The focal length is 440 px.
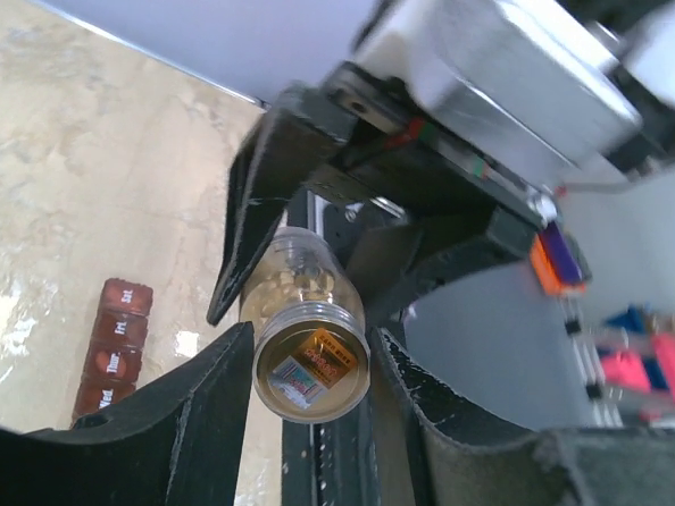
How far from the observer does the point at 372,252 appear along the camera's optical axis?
21.9 centimetres

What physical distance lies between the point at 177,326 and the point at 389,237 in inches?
10.66

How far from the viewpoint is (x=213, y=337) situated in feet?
1.376

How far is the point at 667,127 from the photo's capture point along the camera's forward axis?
0.091 meters

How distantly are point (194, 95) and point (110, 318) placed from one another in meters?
0.325

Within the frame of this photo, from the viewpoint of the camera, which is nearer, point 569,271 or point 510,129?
point 510,129

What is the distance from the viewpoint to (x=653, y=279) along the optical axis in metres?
1.971

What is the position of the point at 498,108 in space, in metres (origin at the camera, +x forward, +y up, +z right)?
(0.086, 0.028, 0.031)

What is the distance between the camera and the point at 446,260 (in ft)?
0.556

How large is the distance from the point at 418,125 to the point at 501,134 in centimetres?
5.2

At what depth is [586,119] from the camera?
0.087 m

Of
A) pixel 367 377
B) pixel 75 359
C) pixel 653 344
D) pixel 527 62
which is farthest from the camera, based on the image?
pixel 653 344

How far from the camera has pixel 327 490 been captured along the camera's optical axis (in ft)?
1.333

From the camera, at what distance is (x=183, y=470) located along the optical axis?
0.070m

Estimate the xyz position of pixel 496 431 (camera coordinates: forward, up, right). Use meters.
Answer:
(0.064, -0.026, 0.023)

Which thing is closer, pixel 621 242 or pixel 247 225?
pixel 247 225

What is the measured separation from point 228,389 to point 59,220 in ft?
1.212

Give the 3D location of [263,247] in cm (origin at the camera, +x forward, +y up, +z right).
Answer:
(17.5, 0.2, -2.9)

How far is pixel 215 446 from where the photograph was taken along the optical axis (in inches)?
3.52

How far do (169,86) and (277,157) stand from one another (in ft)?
1.551

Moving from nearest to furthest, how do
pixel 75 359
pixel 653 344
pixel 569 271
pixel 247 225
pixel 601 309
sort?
pixel 247 225, pixel 75 359, pixel 569 271, pixel 653 344, pixel 601 309

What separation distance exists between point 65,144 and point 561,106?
466 mm

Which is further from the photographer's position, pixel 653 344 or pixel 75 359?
pixel 653 344
